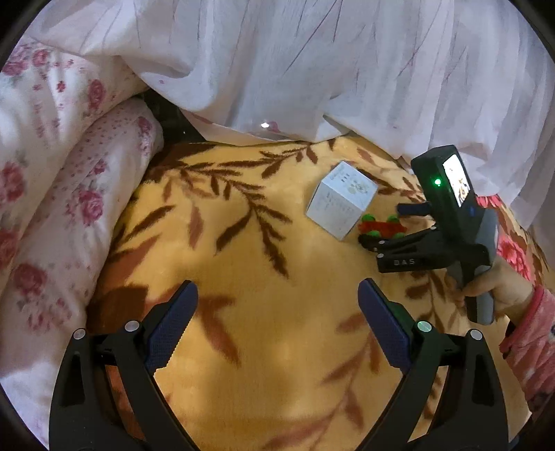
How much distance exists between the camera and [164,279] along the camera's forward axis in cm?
18.6

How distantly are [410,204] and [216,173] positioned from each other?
0.293m

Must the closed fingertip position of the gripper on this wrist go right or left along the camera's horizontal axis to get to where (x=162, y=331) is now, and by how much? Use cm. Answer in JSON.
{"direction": "left", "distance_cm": 4.7}

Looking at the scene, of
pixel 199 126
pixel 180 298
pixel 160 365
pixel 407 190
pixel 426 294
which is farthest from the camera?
pixel 407 190

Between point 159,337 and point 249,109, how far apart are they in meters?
0.336

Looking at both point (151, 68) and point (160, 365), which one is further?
point (151, 68)

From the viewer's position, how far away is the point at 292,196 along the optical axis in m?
0.297

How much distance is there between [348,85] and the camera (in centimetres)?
30.0

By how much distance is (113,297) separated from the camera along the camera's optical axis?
0.540 ft

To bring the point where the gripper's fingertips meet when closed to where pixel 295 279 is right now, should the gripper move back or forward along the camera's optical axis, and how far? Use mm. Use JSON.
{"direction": "forward", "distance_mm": 76}

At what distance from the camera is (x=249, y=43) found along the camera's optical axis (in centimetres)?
21.2

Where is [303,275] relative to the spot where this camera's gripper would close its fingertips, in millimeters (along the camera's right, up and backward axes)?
(25, -16, -80)

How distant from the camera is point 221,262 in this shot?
206 millimetres

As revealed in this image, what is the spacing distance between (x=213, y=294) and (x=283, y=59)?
0.309 metres

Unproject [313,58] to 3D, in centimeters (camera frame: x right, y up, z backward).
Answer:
(4.7, 23.2, -22.6)

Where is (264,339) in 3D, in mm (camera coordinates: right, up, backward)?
(-13, -97, -165)

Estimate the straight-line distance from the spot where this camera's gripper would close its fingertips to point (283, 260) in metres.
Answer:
0.090

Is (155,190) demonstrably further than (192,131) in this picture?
No

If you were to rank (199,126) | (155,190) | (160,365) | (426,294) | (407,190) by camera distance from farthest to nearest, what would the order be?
1. (407,190)
2. (199,126)
3. (155,190)
4. (426,294)
5. (160,365)

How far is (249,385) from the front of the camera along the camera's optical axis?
0.140 metres

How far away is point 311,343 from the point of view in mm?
164

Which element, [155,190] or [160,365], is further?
[155,190]

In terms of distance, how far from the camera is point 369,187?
238 mm

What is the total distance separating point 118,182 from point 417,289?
377 millimetres

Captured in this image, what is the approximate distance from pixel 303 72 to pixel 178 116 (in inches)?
9.88

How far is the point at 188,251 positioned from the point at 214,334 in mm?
91

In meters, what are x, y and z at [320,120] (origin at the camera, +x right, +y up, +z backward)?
(0.077, 0.195, -0.357)
